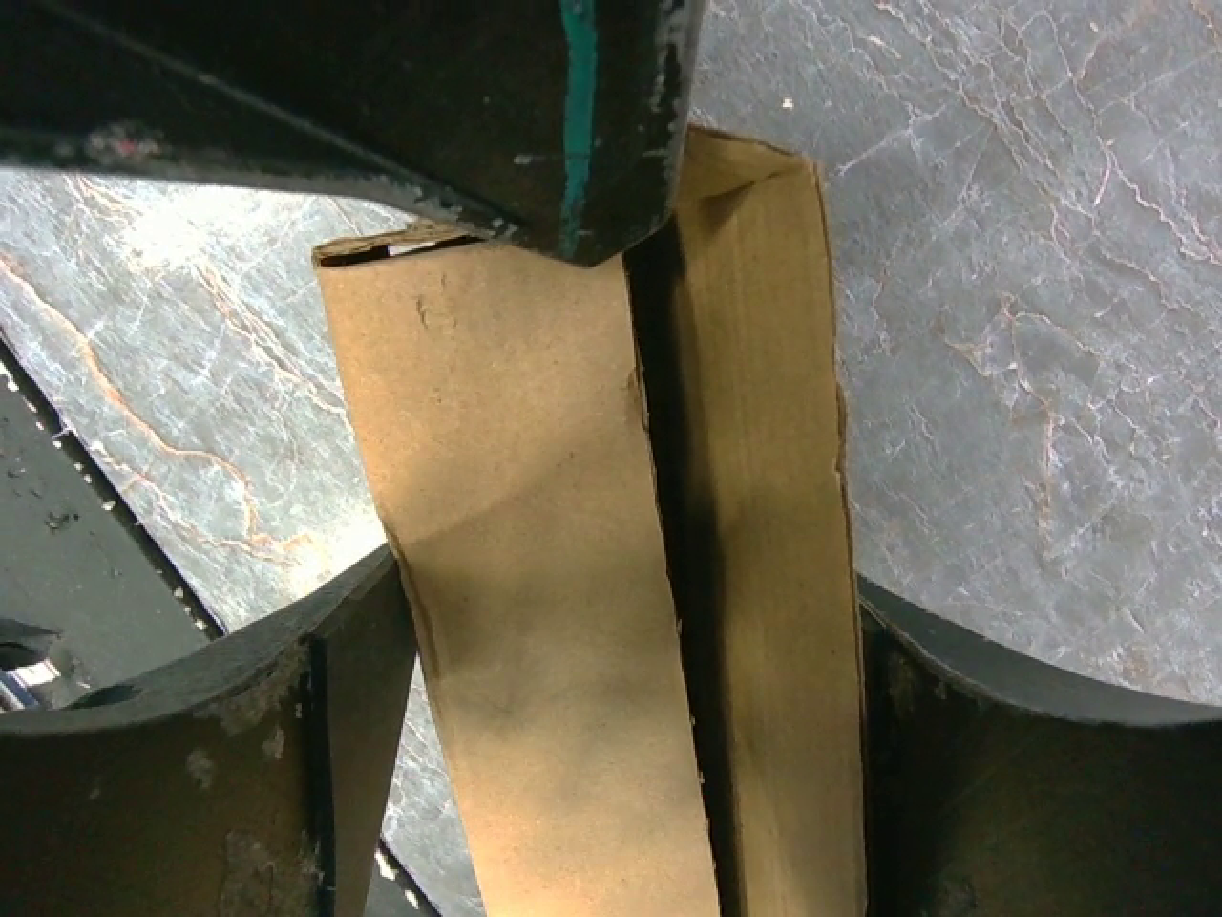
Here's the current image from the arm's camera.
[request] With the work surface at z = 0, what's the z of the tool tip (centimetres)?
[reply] 7.3
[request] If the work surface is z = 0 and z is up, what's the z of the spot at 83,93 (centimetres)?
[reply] 16.3
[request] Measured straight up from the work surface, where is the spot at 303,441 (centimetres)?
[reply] 0.0
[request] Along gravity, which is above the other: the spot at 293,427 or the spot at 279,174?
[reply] spot at 279,174
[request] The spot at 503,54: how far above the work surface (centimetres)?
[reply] 15.6
